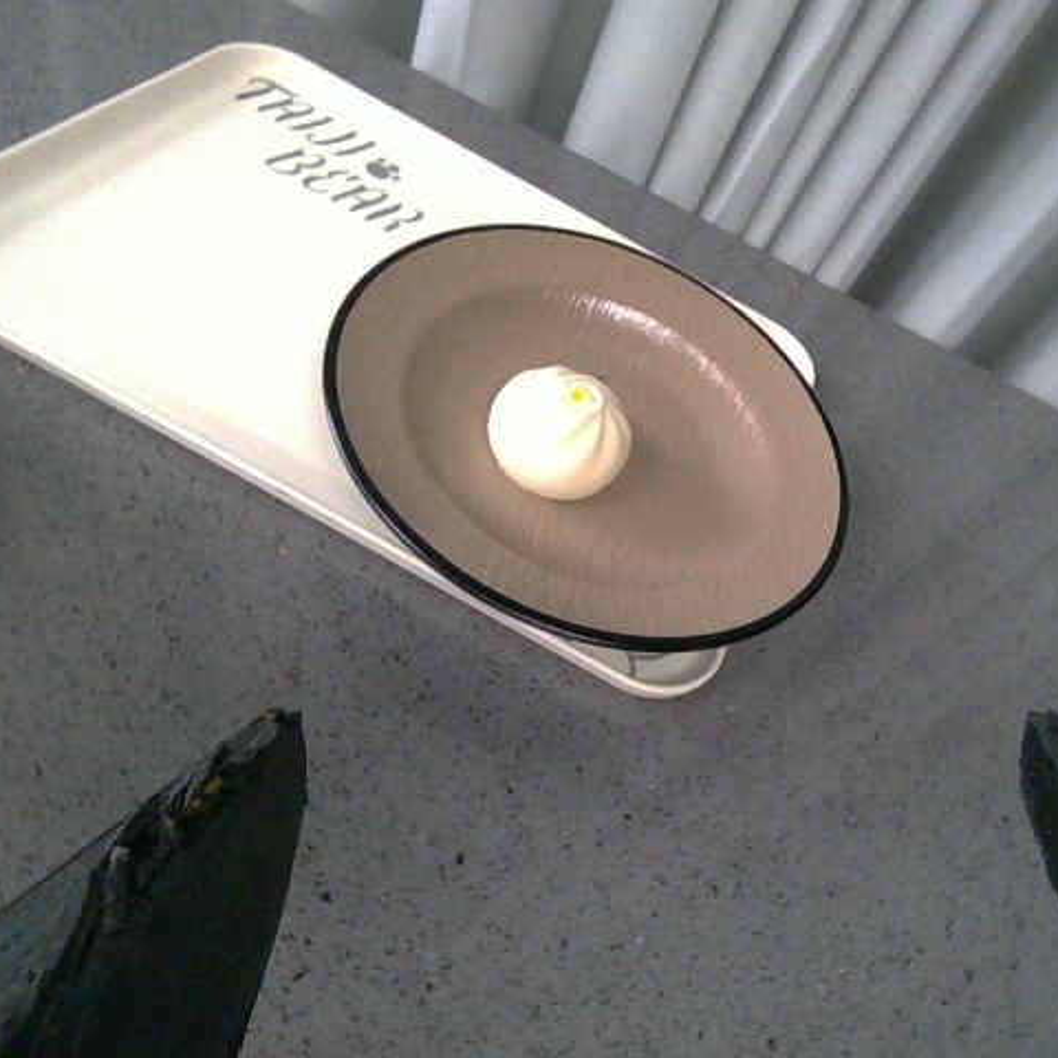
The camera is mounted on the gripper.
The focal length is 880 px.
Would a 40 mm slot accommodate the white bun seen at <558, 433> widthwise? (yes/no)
no
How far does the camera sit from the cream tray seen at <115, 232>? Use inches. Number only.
15.7
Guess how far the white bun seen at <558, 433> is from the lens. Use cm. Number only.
33.4
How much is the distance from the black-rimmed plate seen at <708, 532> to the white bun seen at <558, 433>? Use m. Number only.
0.078
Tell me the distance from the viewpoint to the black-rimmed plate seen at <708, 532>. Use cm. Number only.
36.4
